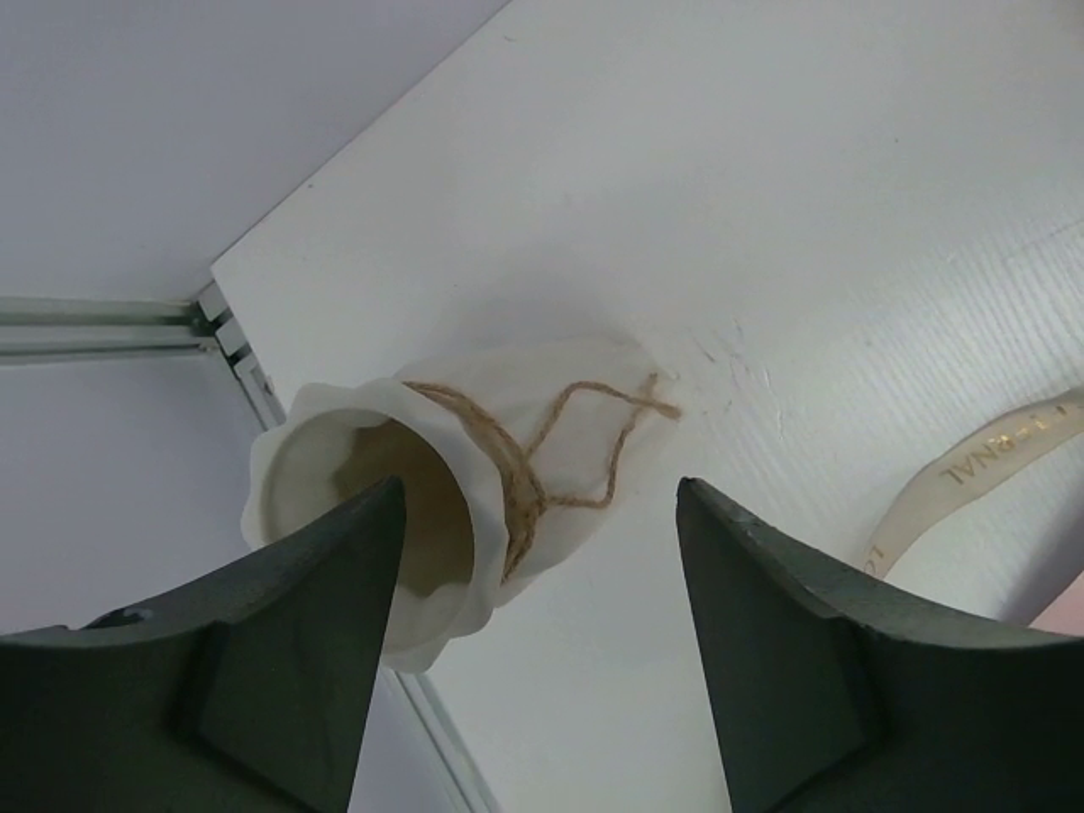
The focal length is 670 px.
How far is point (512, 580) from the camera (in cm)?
17.1
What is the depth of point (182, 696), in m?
0.061
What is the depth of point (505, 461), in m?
0.163
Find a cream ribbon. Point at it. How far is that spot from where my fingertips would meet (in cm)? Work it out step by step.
Where the fingertips would meet: at (538, 493), depth ≈ 14.9 cm
Cream ribbon: at (1028, 432), depth ≈ 30.5 cm
Ahead = object depth - fingertip depth = 30.5 - 14.9 = 15.6 cm
Right of the fingertips ≈ 22.6 cm
Down from the fingertips ≈ -1.0 cm
Total distance = √(ahead² + right² + down²) = √(15.6² + 22.6² + (-1.0)²) = 27.5 cm
